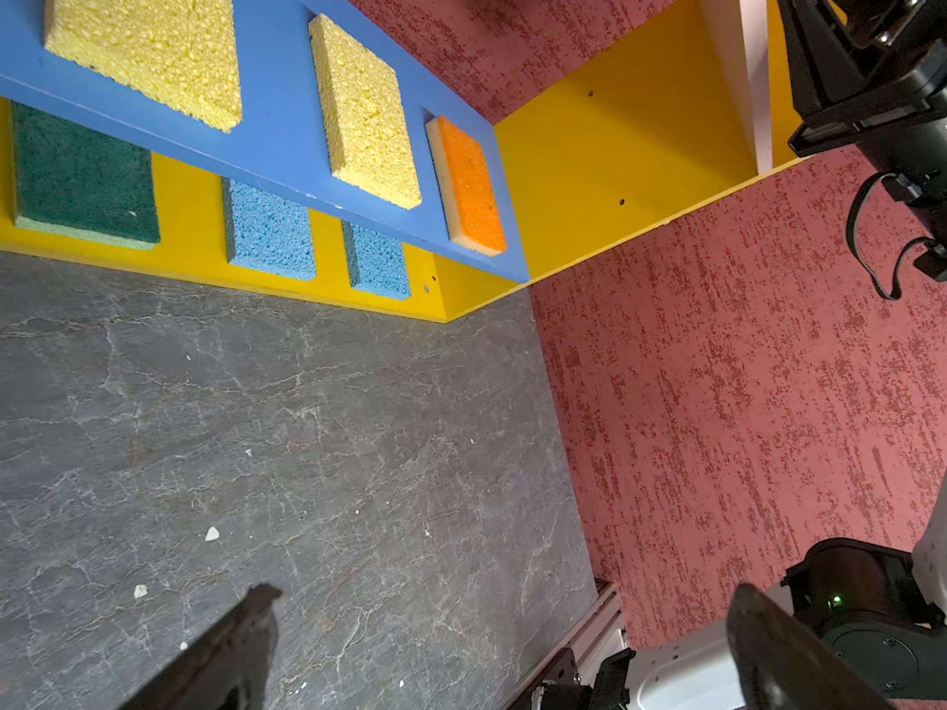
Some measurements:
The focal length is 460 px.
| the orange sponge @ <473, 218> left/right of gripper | left |
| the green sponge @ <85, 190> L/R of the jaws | left |
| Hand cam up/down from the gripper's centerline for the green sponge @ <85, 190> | up |
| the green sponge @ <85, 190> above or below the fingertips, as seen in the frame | above |
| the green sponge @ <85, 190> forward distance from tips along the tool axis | 24.4 cm |
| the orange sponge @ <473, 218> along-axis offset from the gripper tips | 37.6 cm |
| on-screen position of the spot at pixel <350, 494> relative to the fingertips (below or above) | above |
